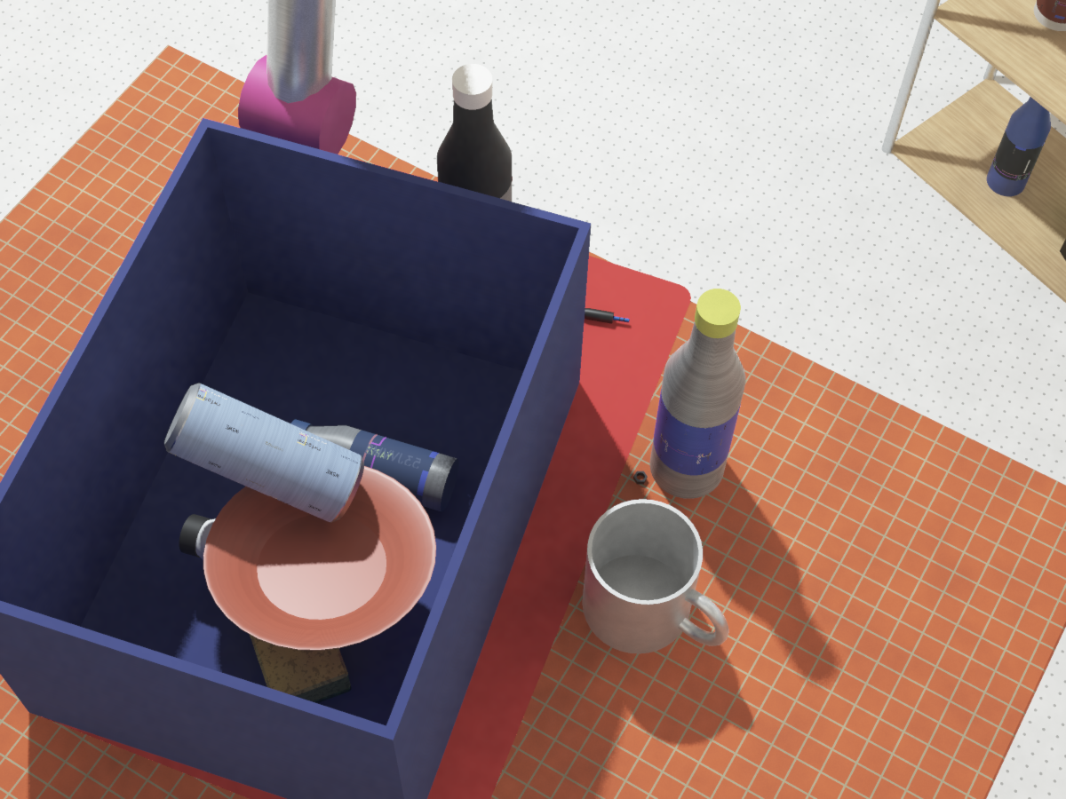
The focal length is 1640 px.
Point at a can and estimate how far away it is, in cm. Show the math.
Position in the image: (265, 453)
Opposite edges: (176, 414), (355, 493)
Size in the image = √((355 − 176)² + (493 − 414)²) = 196 px
Real size ≈ 13.5 cm
Distance = focal length × real size / size in the image = 1640 × 13.5 / 196 = 113.0 cm
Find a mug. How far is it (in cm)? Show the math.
Position in the image: (646, 569)
Opposite edges: (643, 499), (658, 649)
Size in the image = √((658 − 643)² + (649 − 499)²) = 151 px
Real size ≈ 11.7 cm
Distance = focal length × real size / size in the image = 1640 × 11.7 / 151 = 127.1 cm
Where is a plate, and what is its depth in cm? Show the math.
Position in the image: (320, 565)
Opposite edges: (207, 581), (434, 542)
Size in the image = √((434 − 207)² + (581 − 542)²) = 230 px
Real size ≈ 16.1 cm
Distance = focal length × real size / size in the image = 1640 × 16.1 / 230 = 114.8 cm
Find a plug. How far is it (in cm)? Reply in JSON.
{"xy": [602, 316], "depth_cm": 137.7}
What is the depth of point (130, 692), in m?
1.071
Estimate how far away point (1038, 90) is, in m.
2.238
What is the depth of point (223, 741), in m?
1.100
